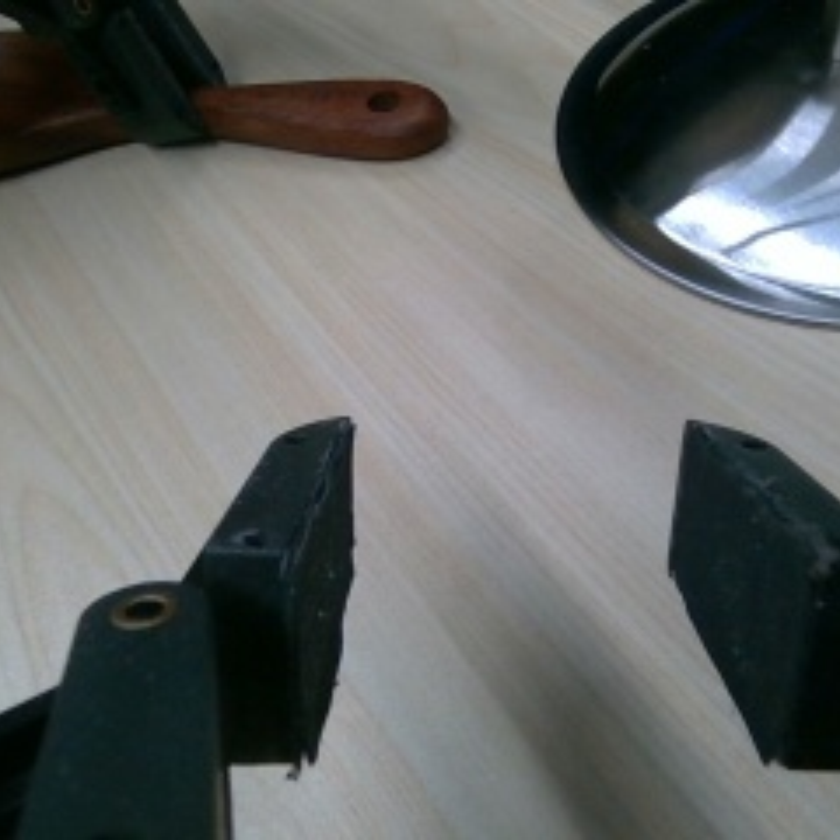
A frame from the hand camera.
The dark wooden handle at <365, 120> is approximately 0.020 m in width.
The depth of the dark wooden handle at <365, 120> is 0.213 m.
